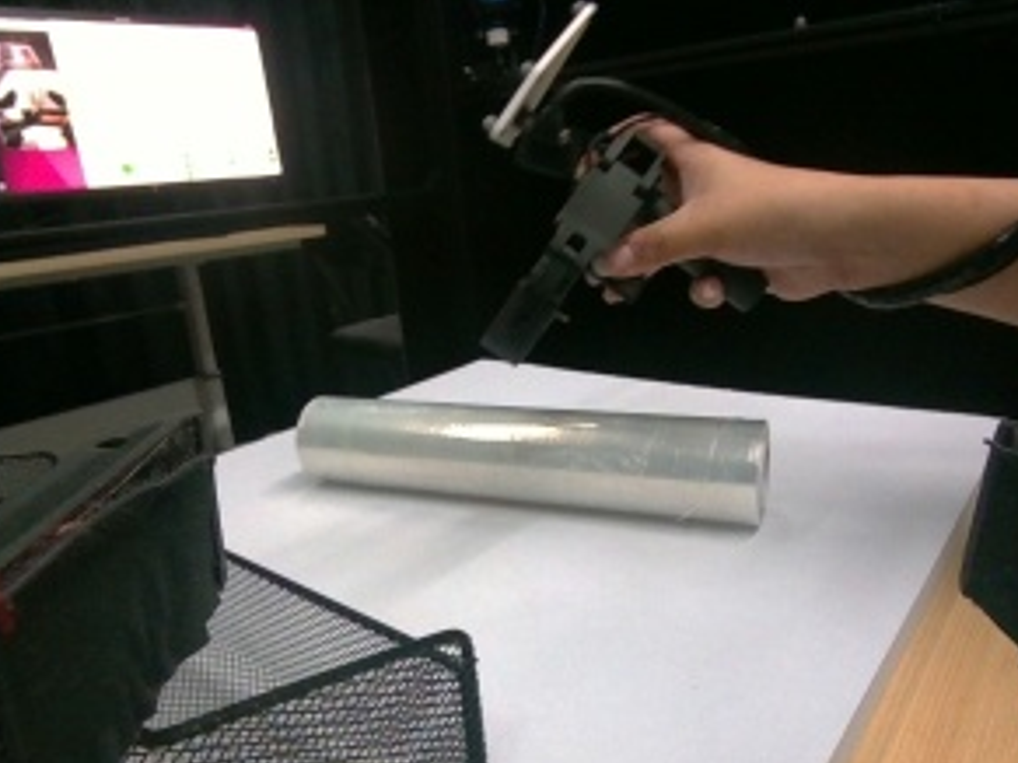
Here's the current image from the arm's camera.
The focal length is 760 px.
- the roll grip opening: 5.5 centimeters.
